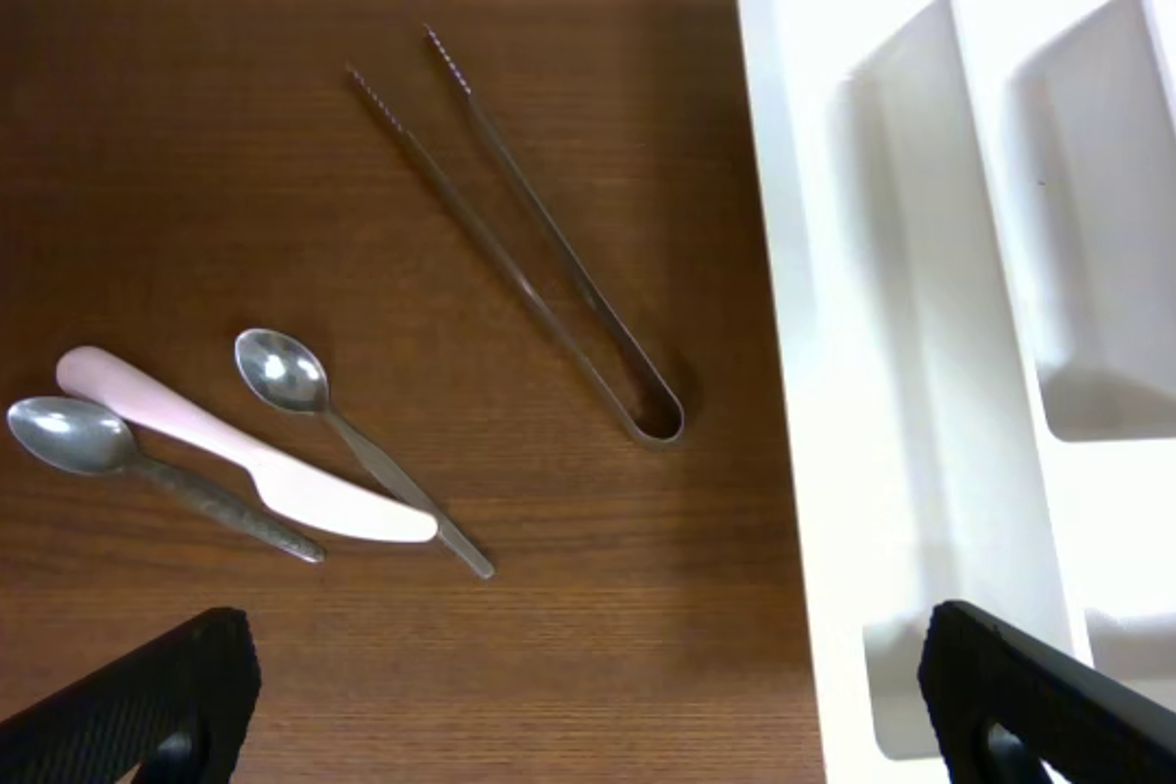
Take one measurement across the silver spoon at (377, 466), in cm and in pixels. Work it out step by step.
True span: about 13.9 cm
Endpoints: (244, 333), (489, 578)
Span in the image = sqrt((489 - 244)^2 + (578 - 333)^2) = 346 px
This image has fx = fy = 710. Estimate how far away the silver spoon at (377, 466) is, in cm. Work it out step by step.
Depth = focal length * true span / span in the image = 710 * 13.9 / 346 = 28.5 cm
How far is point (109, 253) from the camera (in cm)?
31.1
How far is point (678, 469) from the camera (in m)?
0.30
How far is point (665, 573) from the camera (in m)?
0.29
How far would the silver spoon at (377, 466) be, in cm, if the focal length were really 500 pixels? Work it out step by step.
Depth = focal length * true span / span in the image = 500 * 13.9 / 346 = 20.1 cm
